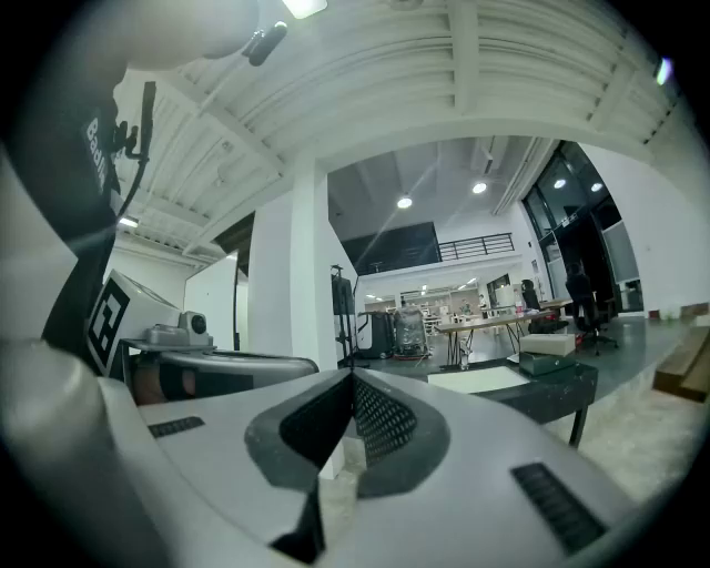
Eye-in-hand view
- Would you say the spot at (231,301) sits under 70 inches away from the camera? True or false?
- True.
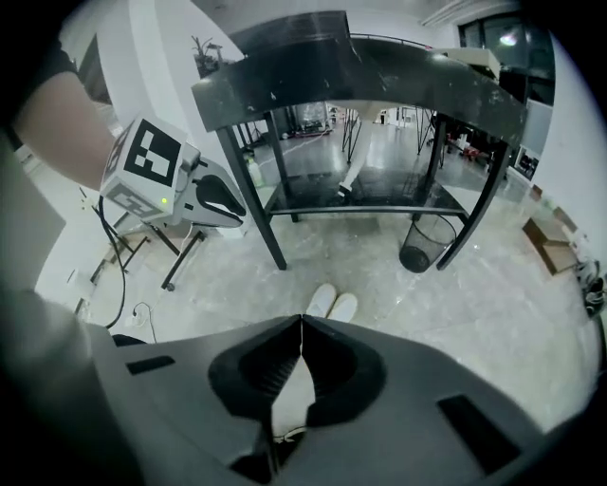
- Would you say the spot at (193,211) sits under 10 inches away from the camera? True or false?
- True.
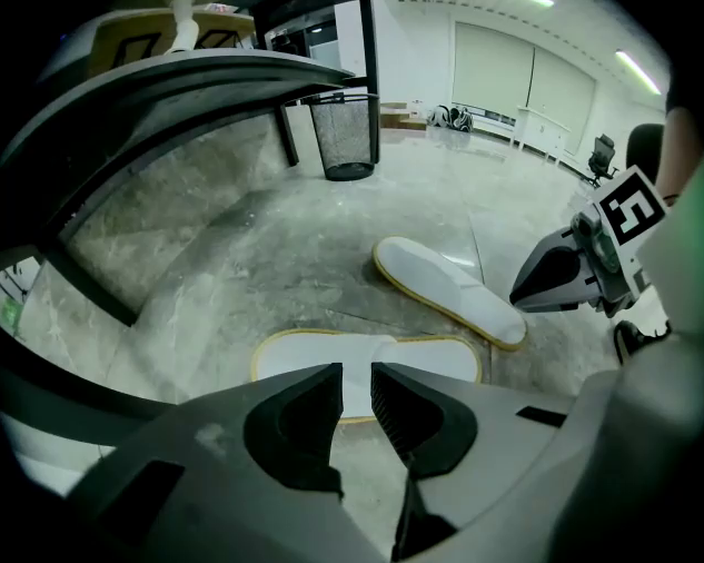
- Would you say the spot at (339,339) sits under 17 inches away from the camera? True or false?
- True.
